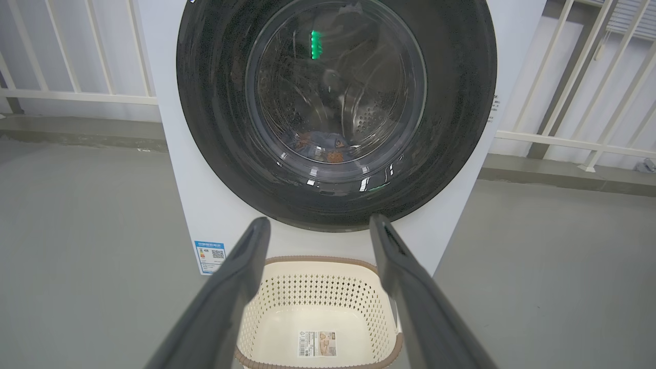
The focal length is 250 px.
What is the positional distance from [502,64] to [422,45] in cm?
14.2

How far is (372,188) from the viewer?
46.0 centimetres

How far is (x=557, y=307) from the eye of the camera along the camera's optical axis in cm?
62.3

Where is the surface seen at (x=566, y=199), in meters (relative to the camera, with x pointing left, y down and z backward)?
(-1.199, 0.095, -1.197)

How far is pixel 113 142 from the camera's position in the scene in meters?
1.045

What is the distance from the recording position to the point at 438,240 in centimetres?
55.6

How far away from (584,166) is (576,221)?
2.233 feet

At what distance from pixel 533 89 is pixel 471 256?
1.033 meters

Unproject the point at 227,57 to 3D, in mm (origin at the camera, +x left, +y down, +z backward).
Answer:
(148, -184, -370)

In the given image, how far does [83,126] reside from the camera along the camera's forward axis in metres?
1.053

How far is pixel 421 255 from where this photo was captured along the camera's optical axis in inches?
22.73

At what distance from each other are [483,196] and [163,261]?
126.3cm

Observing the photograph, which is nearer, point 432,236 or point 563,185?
point 432,236

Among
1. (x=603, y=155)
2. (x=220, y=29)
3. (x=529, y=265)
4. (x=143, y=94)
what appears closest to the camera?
(x=220, y=29)

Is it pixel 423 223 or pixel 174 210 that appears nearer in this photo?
pixel 423 223

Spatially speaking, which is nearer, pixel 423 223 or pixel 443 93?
pixel 443 93

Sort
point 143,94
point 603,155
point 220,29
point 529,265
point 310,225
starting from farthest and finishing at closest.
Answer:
point 603,155, point 143,94, point 529,265, point 310,225, point 220,29

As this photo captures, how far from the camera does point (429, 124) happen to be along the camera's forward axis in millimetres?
407

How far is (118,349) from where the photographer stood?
17.61 inches

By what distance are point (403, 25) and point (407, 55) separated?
0.045 meters

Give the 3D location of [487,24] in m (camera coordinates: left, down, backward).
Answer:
(-0.213, -0.205, -0.317)

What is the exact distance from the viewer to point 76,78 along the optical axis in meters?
0.967

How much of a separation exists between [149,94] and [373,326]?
1159 mm
